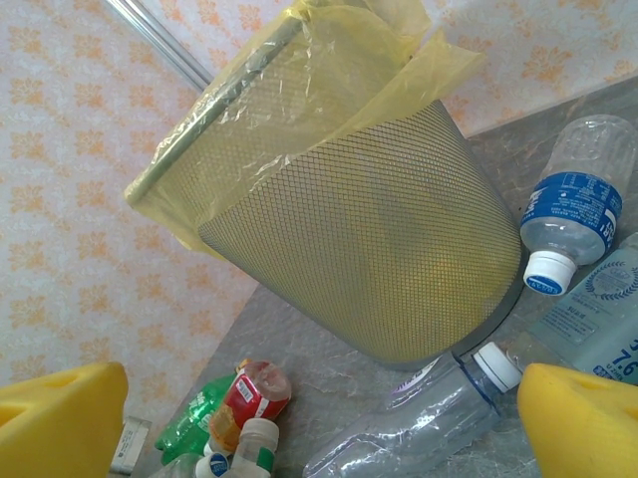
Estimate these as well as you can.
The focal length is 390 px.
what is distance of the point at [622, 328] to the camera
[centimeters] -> 21.0 cm
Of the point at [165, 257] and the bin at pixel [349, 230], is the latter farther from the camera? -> no
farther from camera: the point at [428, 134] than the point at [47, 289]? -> no
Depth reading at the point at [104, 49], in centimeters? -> 74.0 cm
